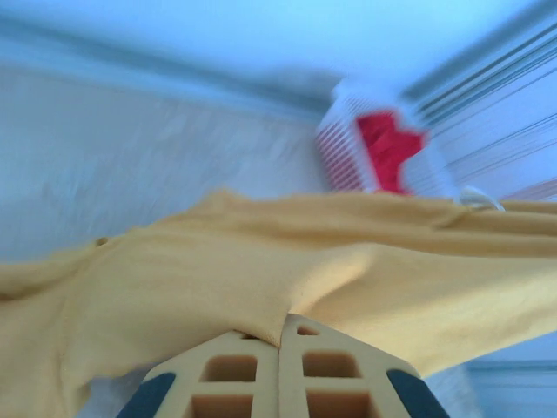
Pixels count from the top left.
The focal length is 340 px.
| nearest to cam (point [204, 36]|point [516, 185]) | Point [204, 36] |
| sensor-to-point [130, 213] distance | 0.368m |
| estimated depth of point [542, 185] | 0.611m |
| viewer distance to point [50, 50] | 0.380m |
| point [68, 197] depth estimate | 0.336m |
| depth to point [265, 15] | 0.494m |
